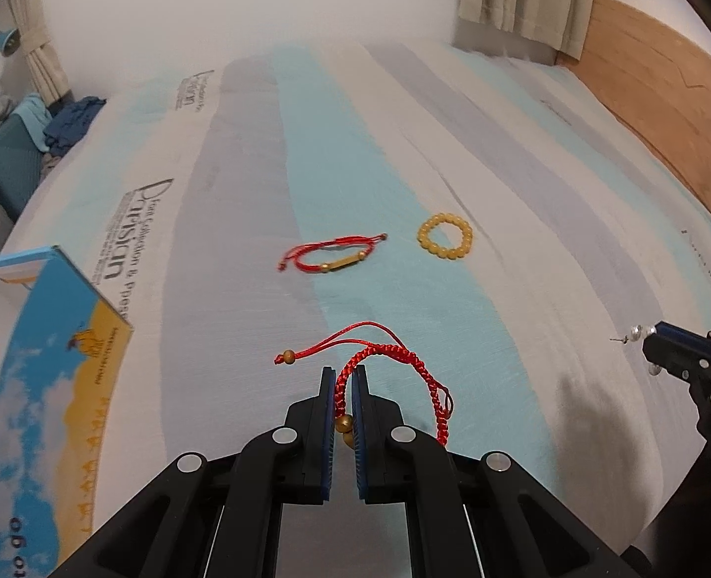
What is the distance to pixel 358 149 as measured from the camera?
42.3 cm

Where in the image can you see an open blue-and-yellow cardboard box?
(57, 352)

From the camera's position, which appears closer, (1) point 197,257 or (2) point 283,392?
(2) point 283,392

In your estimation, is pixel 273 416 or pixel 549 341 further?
pixel 549 341

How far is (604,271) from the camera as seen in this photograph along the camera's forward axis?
0.294m

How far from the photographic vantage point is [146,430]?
0.179 m

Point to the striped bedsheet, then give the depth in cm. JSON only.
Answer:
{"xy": [519, 203], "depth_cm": 35.8}

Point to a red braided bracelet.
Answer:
(398, 354)

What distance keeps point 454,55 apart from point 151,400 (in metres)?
1.207

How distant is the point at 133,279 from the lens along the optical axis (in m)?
0.267

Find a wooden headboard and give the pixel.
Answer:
(668, 94)

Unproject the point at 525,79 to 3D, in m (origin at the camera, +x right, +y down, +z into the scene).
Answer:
(0.608, -0.748, 0.765)

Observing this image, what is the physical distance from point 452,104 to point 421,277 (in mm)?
525

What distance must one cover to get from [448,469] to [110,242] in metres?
0.444

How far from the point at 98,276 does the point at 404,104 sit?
0.617 metres

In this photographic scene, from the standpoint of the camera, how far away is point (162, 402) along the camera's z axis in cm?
19.4

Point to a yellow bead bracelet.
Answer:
(445,236)

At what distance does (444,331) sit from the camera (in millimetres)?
242

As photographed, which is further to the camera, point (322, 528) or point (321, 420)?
point (322, 528)

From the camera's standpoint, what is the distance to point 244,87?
61.2 cm

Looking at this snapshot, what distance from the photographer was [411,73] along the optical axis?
0.669 meters

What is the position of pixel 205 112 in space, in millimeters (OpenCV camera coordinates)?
(-336, -410, 551)

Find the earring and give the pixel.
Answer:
(635, 333)
